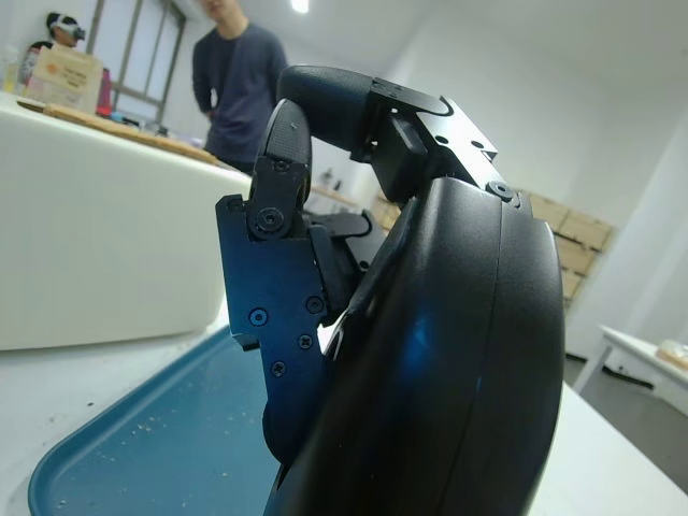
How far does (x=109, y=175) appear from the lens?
8.91 inches

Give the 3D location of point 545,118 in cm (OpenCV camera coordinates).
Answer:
(206.7, -133.1, 316.4)

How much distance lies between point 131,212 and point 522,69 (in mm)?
3810

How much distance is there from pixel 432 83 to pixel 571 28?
1305mm

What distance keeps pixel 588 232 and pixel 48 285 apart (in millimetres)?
3895

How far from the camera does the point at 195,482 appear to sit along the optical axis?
0.162m

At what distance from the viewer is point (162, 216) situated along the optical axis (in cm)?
26.8

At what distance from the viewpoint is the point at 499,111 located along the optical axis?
314.5 centimetres

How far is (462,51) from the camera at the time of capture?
118.82 inches

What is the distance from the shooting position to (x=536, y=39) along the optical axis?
9.699ft

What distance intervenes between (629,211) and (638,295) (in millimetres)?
816

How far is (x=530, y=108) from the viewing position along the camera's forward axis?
10.290 feet

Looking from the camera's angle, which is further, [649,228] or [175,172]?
[649,228]

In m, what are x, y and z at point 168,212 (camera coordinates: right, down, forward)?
(-0.139, -0.035, 0.270)

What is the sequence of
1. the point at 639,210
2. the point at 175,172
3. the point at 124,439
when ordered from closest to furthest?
1. the point at 124,439
2. the point at 175,172
3. the point at 639,210

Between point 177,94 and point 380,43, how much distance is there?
7.195ft

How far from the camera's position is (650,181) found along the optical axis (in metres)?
2.838

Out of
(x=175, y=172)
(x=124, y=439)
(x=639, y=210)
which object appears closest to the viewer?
(x=124, y=439)

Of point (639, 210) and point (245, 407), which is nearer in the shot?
point (245, 407)

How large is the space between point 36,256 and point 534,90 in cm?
390.8

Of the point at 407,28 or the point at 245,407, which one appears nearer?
the point at 245,407

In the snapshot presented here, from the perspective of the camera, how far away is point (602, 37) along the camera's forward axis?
9.419 feet

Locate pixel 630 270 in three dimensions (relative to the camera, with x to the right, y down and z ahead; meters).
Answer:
(2.797, 0.152, 3.026)
